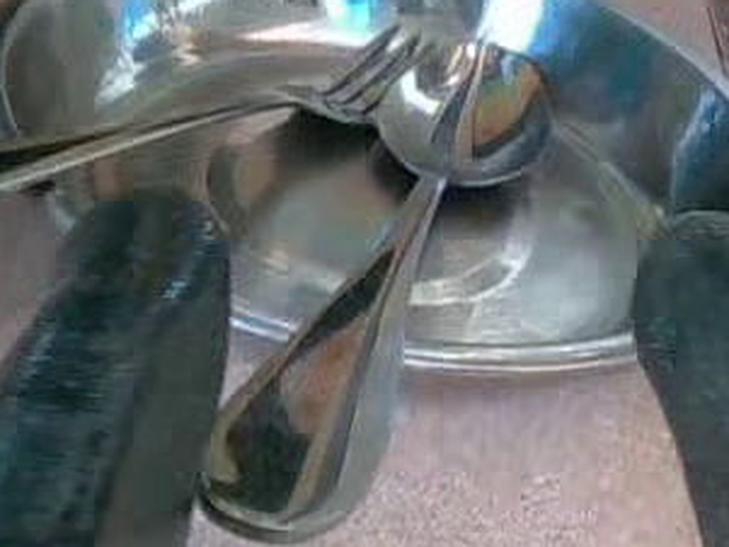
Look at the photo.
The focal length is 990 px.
The fork at pixel <52, 153> is at a depth of 0.157 meters.
In this image, the depth of pixel <289, 221> is roughly 0.207 meters.
The distance from the camera to pixel <289, 337> is 0.144 meters.
By my estimate, pixel <722, 8> is 0.359 meters from the camera.
